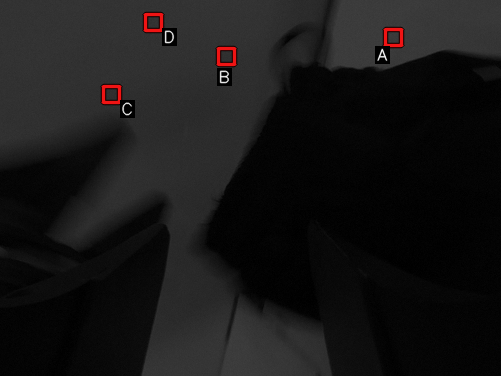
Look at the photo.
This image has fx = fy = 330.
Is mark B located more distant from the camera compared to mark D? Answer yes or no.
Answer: Yes.
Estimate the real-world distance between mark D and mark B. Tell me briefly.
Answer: Straight line: 0.106 m.
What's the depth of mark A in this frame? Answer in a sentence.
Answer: I'd say 0.385 m.
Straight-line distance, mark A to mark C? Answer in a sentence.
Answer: The distance is about 0.340 m.
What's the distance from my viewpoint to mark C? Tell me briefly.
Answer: 0.380 m from the camera.
